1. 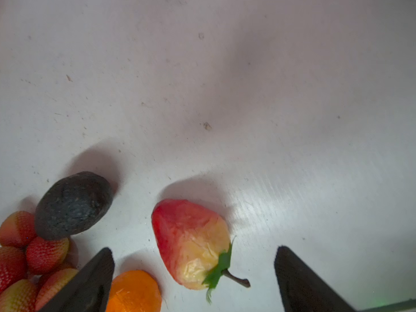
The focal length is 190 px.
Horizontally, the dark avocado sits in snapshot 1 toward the left.
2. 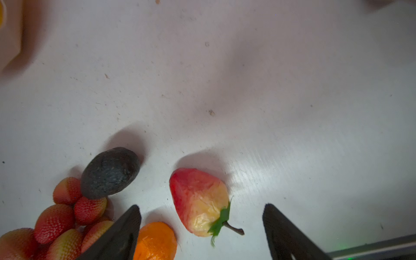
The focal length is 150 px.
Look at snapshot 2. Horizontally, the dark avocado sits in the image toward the left.
